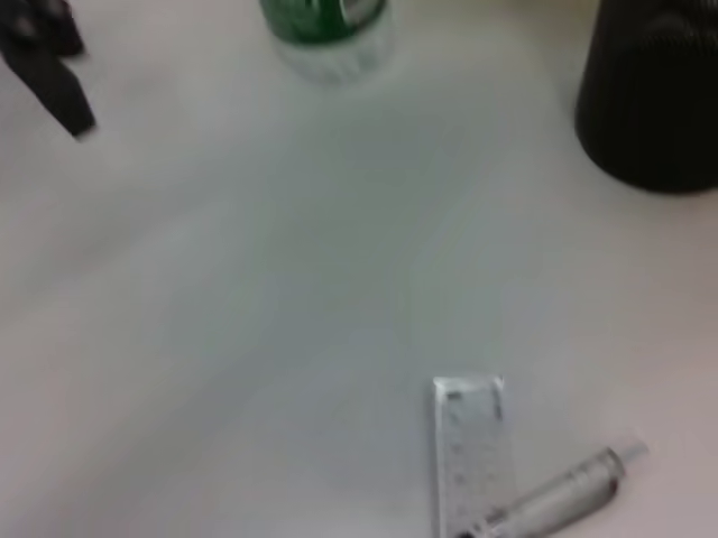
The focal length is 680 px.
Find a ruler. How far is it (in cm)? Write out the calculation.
Pixel: (475, 467)
Edge pixels: (436, 458), (510, 456)
Span in pixels = √((510 - 436)² + (458 - 456)²) = 74 px
Actual span ≈ 2.6 cm
Distance = focal length · actual span / span in pixels = 680 · 2.6 / 74 = 23.9 cm
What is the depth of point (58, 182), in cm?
33.1
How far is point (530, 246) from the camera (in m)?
0.28
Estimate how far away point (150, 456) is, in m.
0.26
